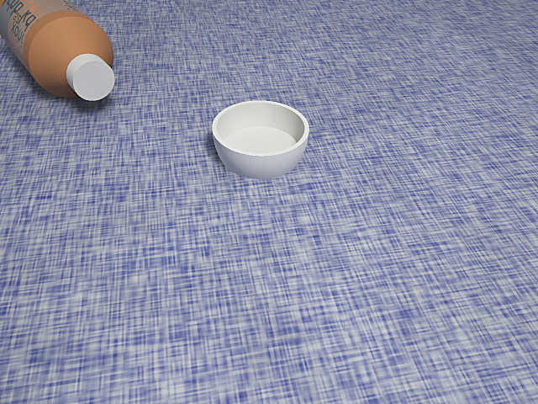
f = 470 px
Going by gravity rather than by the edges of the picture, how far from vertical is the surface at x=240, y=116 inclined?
8°.
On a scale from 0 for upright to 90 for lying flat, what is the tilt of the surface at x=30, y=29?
49°.
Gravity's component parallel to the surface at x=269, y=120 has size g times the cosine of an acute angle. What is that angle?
13°.
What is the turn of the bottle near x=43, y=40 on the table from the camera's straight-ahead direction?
39°.
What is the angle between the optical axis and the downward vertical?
47°.
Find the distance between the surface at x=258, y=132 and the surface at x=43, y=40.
0.164 meters.
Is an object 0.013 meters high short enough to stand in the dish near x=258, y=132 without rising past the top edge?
Yes.
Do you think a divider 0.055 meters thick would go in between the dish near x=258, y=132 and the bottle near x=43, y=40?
Yes.
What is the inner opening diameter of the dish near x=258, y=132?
0.059 meters.
